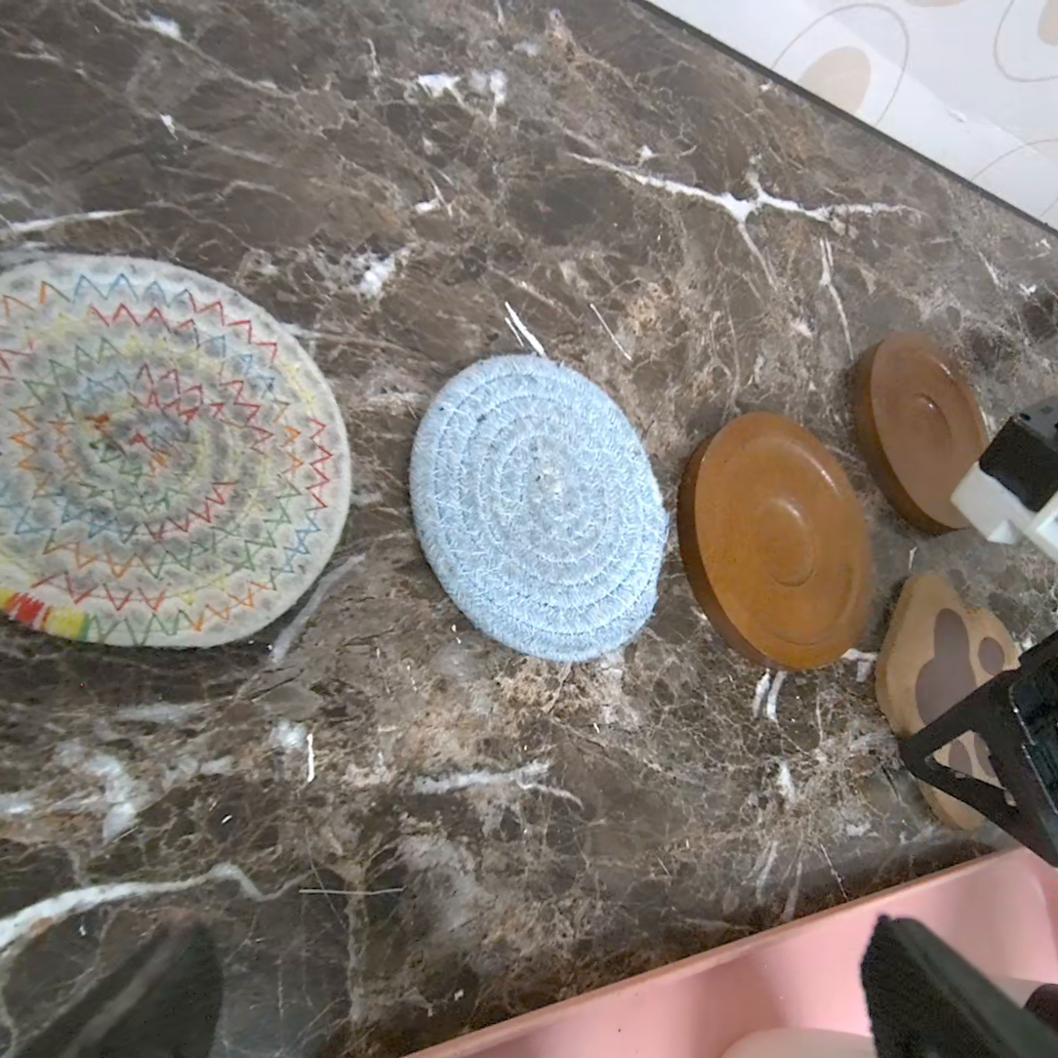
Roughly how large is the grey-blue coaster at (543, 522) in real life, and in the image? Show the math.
Actual size ≈ 10.7 cm
Edge pixels: (487, 359), (587, 659)
Size in pixels = √((587 - 487)² + (659 - 359)²) = 316 px
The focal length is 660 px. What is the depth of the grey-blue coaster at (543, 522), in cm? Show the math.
Depth = focal length × actual size / size in pixels = 660 × 10.7 / 316 = 22.3 cm
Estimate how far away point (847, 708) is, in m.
0.302
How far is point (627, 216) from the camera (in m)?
0.298
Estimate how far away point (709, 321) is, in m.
0.310
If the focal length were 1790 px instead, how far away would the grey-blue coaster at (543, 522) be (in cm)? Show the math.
Depth = focal length × actual size / size in pixels = 1790 × 10.7 / 316 = 60.6 cm
